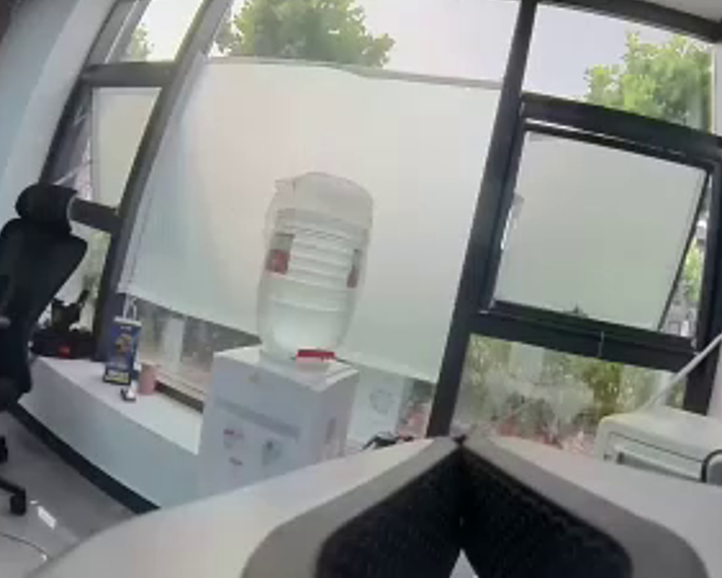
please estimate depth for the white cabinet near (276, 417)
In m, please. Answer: 0.900 metres.
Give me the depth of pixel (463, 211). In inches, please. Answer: 55.1 inches.
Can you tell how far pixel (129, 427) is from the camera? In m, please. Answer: 1.414 metres.
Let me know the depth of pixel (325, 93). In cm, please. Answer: 162.6 centimetres.
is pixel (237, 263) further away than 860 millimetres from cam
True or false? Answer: True.
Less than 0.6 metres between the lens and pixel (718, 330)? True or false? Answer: False.
